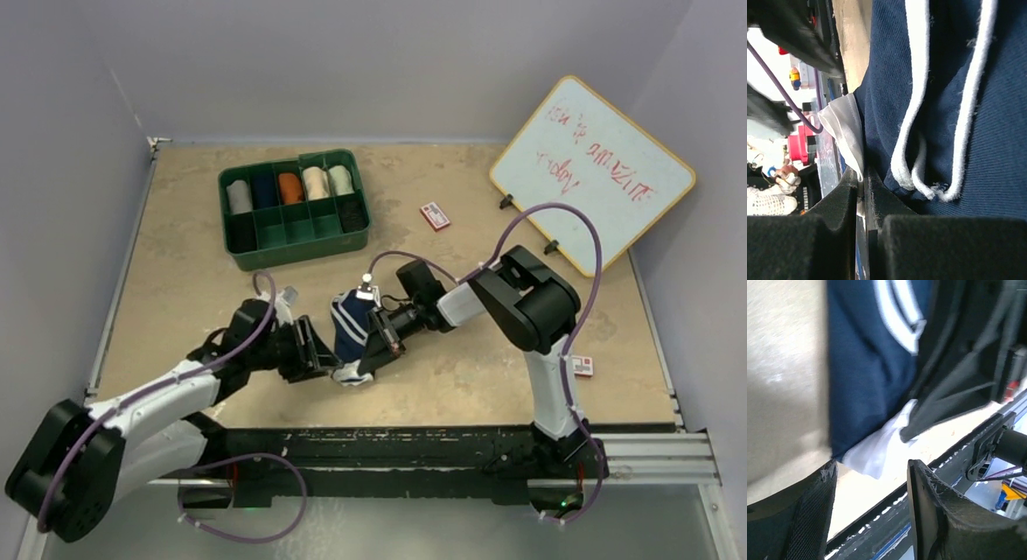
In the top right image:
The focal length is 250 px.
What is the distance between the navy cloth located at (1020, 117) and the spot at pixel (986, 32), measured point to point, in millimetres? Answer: 22 mm
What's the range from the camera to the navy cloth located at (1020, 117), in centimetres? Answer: 6 cm
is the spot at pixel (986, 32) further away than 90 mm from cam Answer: nope
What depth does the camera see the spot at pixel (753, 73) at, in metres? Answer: 2.45 m
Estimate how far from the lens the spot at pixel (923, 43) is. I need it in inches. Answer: 3 in
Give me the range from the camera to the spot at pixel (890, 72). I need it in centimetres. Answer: 10 cm
